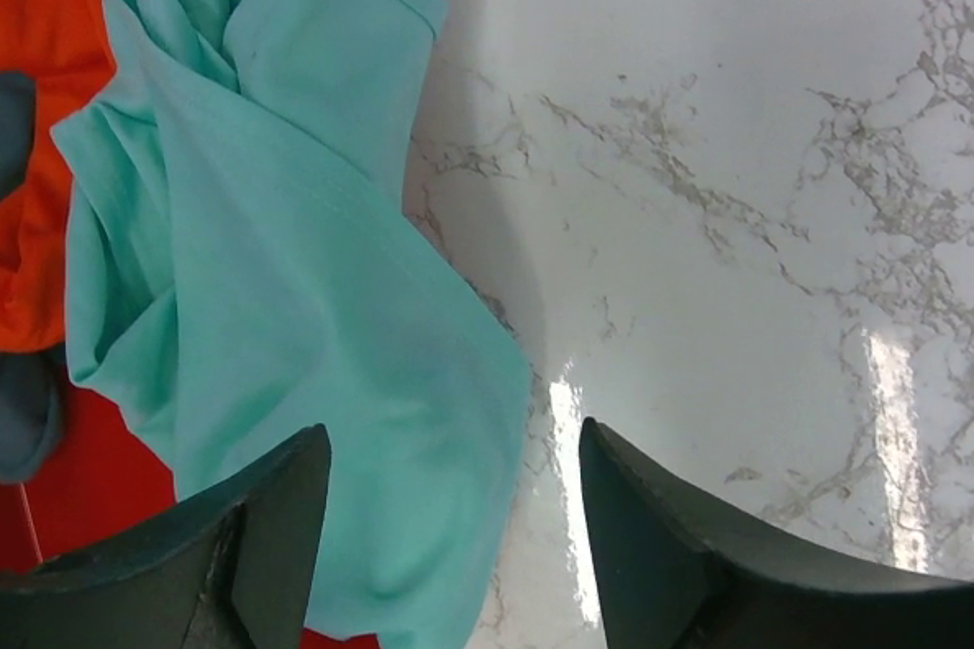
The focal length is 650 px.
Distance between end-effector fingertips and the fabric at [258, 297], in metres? 0.12 metres in a straight line.
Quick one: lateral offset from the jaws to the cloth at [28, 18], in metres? Something like 0.18 metres to the left.
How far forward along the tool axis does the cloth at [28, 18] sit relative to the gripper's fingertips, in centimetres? I'd say 20 centimetres.
